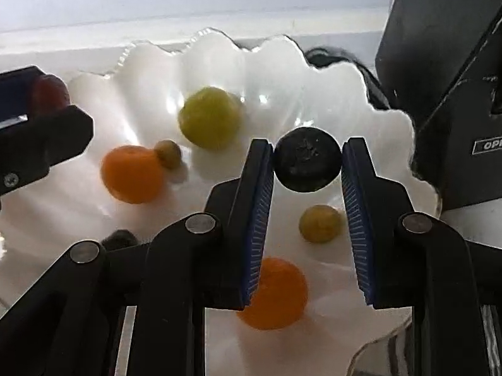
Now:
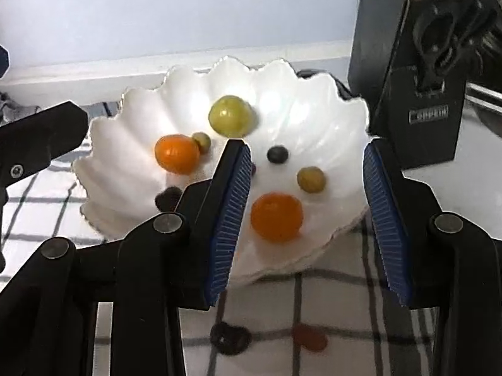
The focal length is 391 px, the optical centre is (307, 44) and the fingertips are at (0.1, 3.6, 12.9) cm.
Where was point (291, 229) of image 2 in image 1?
[291, 312]
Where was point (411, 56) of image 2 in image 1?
[497, 63]
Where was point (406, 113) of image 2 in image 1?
[471, 142]
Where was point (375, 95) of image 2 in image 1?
[424, 107]
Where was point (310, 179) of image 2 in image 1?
[322, 223]
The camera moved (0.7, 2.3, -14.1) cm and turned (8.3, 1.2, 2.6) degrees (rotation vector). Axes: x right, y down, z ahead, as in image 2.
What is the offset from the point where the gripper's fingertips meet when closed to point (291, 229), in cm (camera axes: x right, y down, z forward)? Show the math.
In image 1: (291, 312)
Lens distortion: too large to triangulate
Depth by eye ≈ 29.4 cm
Right of the camera ≈ -1.3 cm
Down from the camera ≈ 15.2 cm
From the fingertips = (right, down, depth) - fingertips = (-1.3, 15.2, 29.4) - (0.1, 3.6, 12.9) = (-1.4, 11.6, 16.5) cm
Is that point where the fingertips would close? no
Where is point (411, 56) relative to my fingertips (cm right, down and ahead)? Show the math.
In image 1: (497, 63)
Lens distortion: too large to triangulate
Depth by eye ≈ 33.0 cm
Right of the camera ≈ 9.0 cm
Down from the camera ≈ 1.0 cm
From the fingertips = (right, down, depth) - fingertips = (9.0, 1.0, 33.0) - (0.1, 3.6, 12.9) = (8.9, -2.6, 20.1) cm
Is that point where the fingertips would close? no
